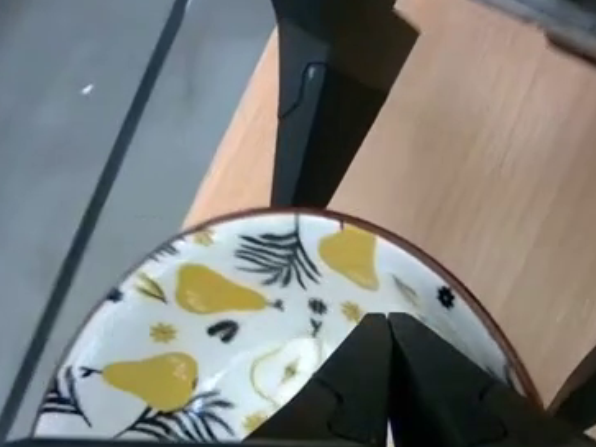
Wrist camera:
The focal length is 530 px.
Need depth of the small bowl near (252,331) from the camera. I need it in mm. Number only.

143

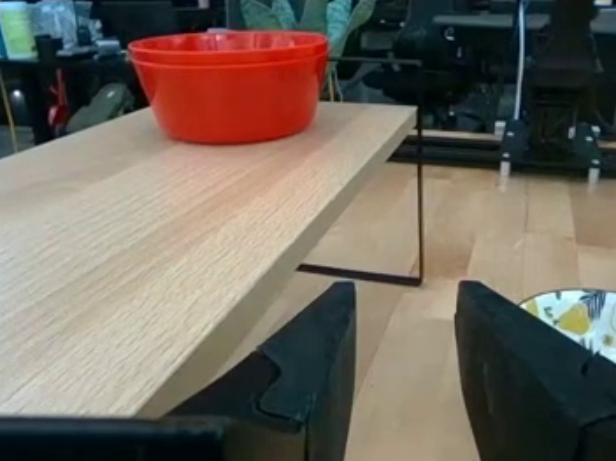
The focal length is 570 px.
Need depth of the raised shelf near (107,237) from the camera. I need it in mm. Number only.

235

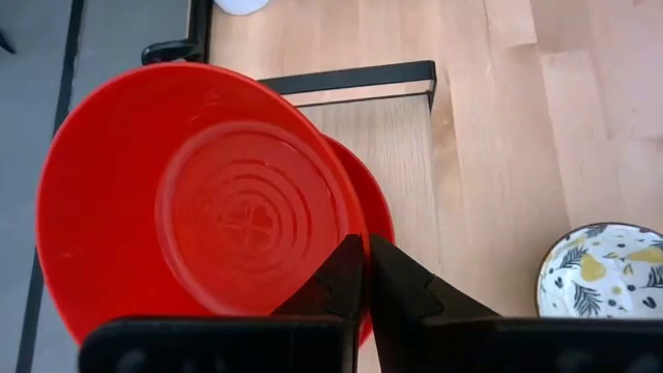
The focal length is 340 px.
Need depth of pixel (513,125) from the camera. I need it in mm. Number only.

348

